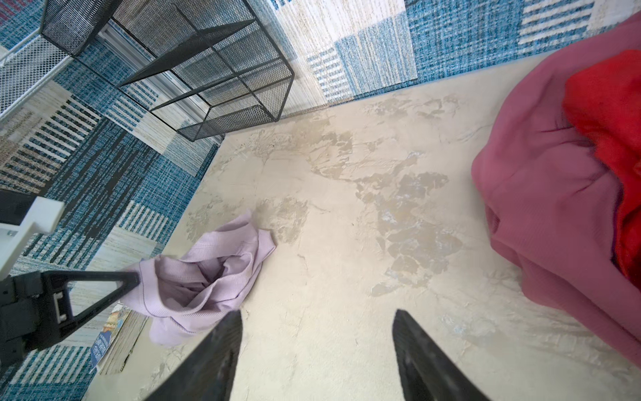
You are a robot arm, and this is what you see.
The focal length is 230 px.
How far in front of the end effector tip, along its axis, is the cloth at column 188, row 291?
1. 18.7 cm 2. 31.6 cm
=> 1
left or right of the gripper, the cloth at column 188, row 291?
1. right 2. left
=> 2
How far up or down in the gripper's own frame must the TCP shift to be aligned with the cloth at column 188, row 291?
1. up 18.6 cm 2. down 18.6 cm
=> 2
